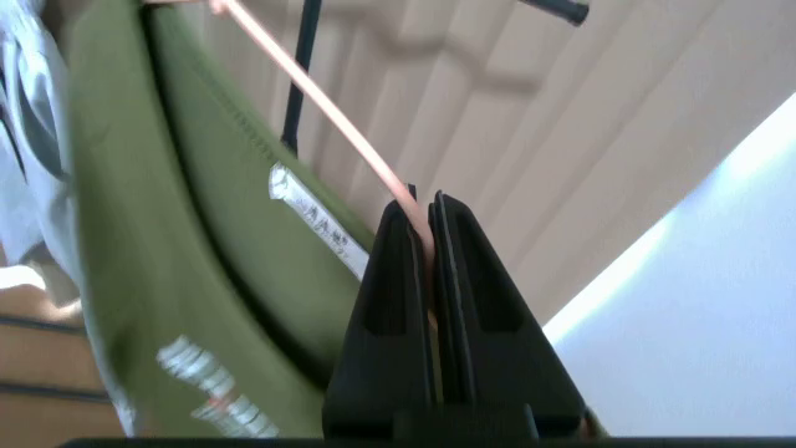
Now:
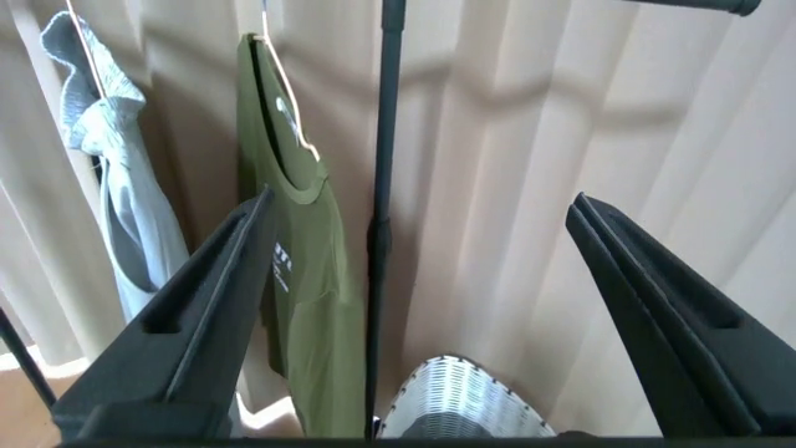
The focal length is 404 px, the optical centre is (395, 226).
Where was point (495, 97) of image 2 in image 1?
[398, 45]
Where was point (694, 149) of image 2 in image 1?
[546, 118]
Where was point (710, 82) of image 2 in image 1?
[562, 66]
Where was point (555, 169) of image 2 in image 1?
[441, 117]
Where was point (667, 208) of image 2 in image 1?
[522, 163]
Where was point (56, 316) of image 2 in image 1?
out of view
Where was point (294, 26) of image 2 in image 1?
out of view
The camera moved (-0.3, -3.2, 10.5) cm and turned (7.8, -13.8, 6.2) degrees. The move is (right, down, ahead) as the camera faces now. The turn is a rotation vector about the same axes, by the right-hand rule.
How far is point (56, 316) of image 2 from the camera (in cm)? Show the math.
Match in image 1: out of view, so can't triangulate
Depth ≈ 93.5 cm
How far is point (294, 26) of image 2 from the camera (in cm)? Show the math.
Match in image 1: out of view, so can't triangulate
Depth ≈ 52.9 cm
